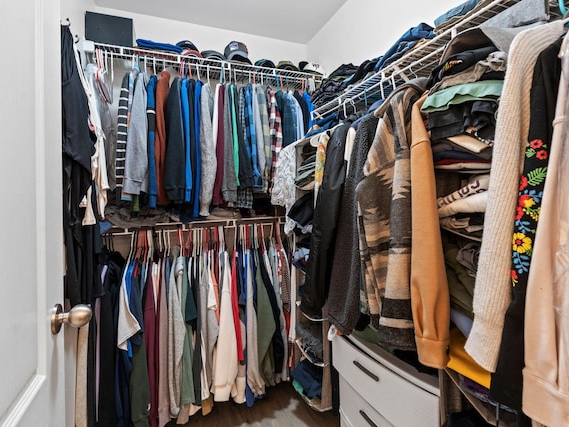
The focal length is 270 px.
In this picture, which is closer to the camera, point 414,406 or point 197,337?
point 414,406

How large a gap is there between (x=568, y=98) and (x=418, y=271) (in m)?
0.40

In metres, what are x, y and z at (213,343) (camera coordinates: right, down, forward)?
(-0.43, 0.77, 1.56)

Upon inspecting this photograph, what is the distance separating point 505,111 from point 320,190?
650mm

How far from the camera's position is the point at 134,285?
145 cm

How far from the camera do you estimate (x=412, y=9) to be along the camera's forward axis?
4.48 feet

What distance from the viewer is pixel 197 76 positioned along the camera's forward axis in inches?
68.2

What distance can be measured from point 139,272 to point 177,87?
1.09 meters

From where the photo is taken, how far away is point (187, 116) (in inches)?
59.6

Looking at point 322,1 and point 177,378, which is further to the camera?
point 322,1

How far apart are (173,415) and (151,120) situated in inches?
65.5

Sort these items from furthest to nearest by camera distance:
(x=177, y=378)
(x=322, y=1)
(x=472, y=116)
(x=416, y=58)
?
(x=322, y=1) > (x=177, y=378) > (x=416, y=58) > (x=472, y=116)

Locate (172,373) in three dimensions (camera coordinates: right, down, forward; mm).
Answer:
(-633, 898, 1469)

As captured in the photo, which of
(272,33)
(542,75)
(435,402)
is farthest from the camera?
(272,33)

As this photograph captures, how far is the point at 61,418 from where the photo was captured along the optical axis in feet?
1.95

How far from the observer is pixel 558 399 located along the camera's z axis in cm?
39

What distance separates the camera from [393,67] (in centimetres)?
105

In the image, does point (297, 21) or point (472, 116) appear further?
point (297, 21)

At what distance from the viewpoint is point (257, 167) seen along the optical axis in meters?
1.66

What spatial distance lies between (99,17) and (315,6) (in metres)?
1.38

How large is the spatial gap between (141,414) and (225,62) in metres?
2.12

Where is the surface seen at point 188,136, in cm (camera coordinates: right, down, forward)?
(-55, -44, 150)

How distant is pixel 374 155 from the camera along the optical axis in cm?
79
